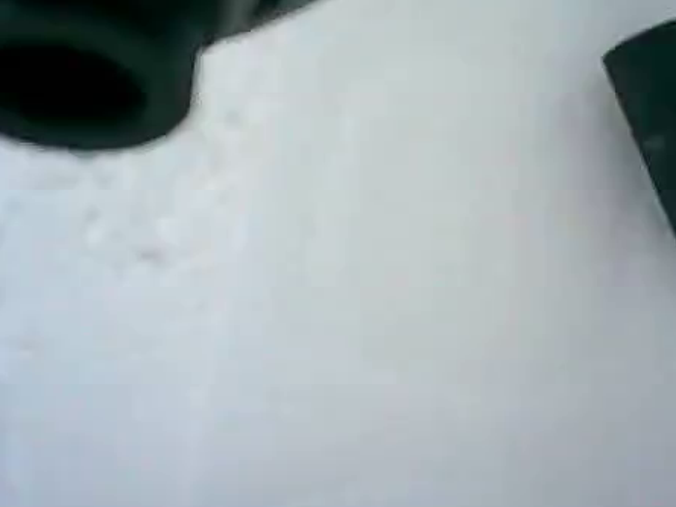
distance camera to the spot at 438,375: 25.4 cm
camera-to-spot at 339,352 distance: 25.5 cm
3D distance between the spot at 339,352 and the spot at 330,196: 5.8 cm
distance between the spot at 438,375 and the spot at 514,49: 12.0 cm
